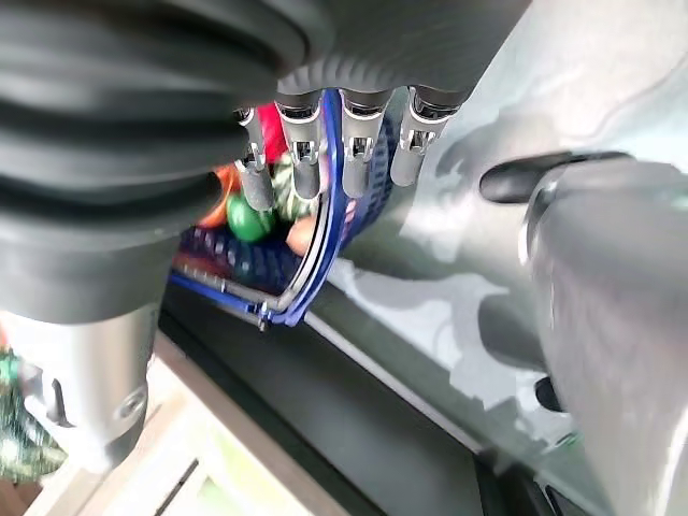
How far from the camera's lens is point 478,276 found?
672 mm

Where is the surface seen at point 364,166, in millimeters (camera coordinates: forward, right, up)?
(177, 19, 56)

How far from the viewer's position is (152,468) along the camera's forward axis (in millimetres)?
522

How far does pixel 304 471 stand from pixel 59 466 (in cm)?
29.2

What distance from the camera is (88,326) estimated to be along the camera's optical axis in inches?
2.52

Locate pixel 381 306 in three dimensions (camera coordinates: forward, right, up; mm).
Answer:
(801, 125, -79)

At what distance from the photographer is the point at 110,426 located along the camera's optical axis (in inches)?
3.02

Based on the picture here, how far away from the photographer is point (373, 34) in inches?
2.79

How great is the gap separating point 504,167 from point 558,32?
20.6cm

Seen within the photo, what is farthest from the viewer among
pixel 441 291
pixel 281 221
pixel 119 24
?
pixel 441 291

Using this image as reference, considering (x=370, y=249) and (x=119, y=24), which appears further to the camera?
(x=370, y=249)

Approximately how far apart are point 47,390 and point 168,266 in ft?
0.111

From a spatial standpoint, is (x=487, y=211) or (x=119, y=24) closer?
(x=119, y=24)

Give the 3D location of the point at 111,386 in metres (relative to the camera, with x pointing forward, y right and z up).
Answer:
(0.073, -0.046, -0.024)

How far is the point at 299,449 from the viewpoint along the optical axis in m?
0.393

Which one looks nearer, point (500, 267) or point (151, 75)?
point (151, 75)

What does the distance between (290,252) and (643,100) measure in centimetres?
57.5

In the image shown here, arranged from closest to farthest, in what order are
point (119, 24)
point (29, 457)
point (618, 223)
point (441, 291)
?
1. point (119, 24)
2. point (618, 223)
3. point (29, 457)
4. point (441, 291)

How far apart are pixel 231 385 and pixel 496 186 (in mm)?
534

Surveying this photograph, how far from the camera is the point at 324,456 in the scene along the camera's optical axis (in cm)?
40.9

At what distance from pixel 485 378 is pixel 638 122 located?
51.2 centimetres

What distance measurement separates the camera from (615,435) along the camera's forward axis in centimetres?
13.1

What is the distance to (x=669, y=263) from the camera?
0.139m
